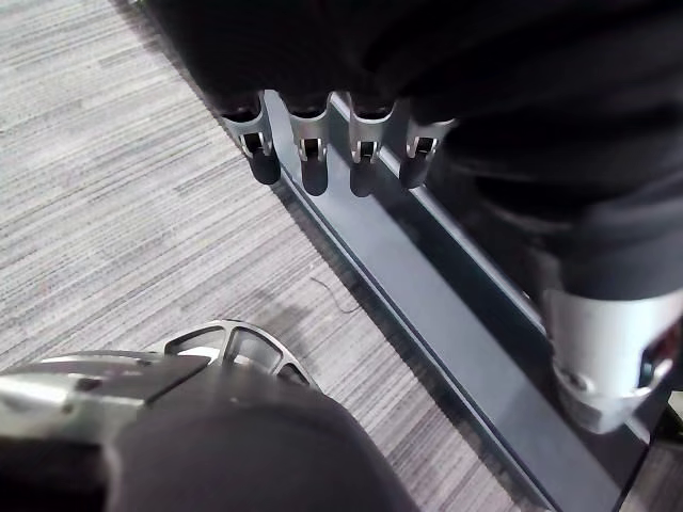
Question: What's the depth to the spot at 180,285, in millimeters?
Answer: 562 millimeters

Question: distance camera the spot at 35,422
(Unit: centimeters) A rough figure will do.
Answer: 12 centimeters

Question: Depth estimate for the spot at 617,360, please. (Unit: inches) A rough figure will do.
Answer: 3 inches

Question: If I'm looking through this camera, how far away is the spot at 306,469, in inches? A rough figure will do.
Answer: 5 inches

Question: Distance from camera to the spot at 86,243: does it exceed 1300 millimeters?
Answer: no

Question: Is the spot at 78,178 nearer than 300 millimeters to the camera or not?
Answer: no

